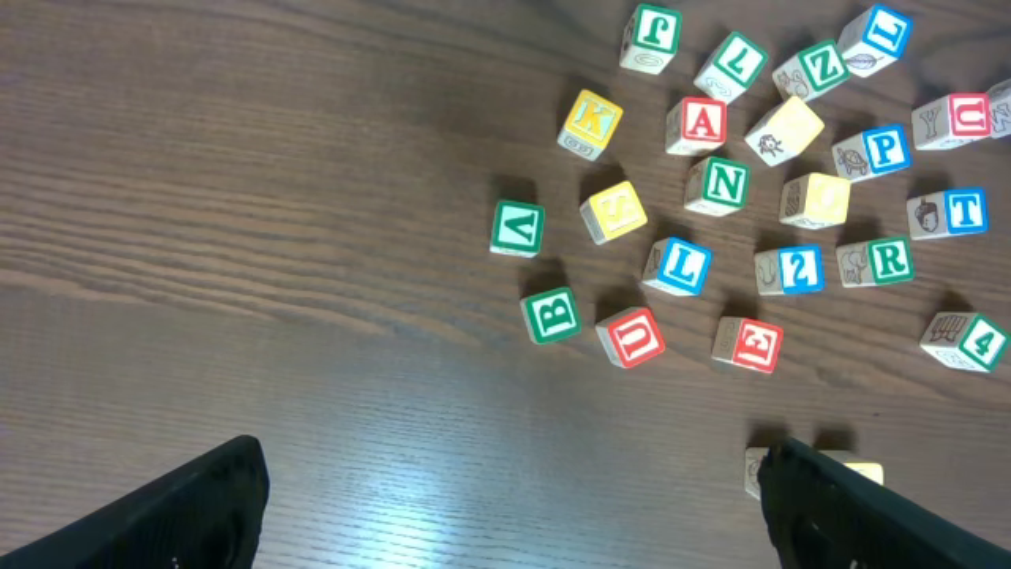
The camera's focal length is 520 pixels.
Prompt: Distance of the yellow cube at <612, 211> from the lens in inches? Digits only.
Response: 12.9

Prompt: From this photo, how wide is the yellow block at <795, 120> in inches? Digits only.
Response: 1.2

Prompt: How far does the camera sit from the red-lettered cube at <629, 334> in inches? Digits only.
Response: 12.8

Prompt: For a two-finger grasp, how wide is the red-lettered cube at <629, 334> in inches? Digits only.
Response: 1.4

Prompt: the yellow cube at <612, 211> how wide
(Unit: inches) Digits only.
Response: 1.5

